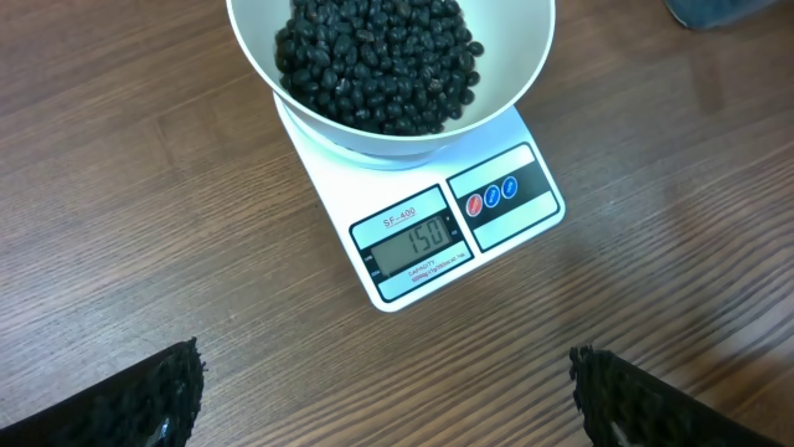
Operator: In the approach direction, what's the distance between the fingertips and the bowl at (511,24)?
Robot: about 20.1 centimetres
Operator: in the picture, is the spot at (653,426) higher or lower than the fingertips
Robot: lower
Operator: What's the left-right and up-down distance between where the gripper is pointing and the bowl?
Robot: 6.9 centimetres to the right / 7.4 centimetres up
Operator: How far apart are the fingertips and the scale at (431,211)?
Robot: about 17.9 centimetres
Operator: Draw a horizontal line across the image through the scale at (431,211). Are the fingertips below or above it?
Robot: below
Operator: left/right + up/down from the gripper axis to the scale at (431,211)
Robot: 2.2 centimetres to the right / 3.8 centimetres down
